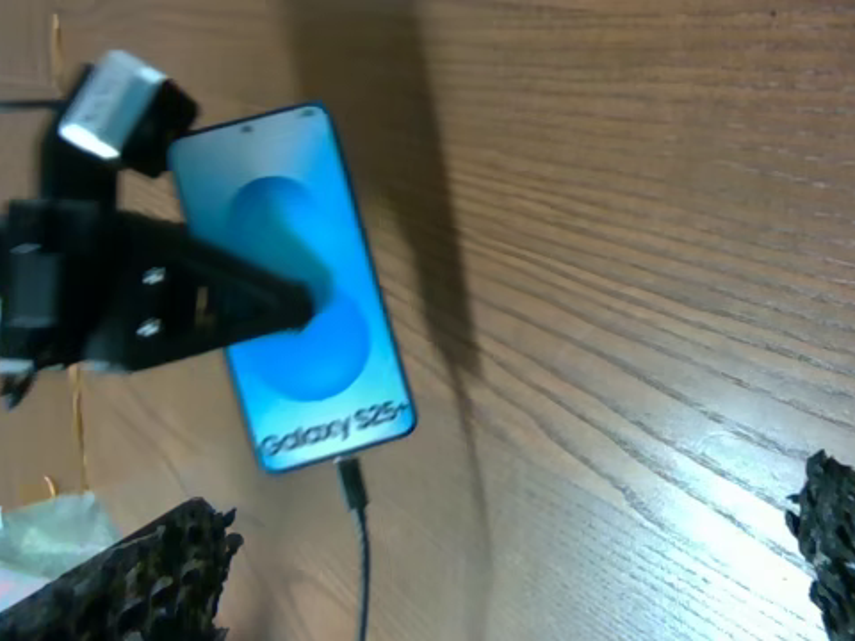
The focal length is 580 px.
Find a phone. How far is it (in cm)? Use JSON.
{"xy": [266, 194], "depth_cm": 25.6}
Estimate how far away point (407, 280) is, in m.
0.314
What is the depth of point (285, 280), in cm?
25.3
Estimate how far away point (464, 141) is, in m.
0.273
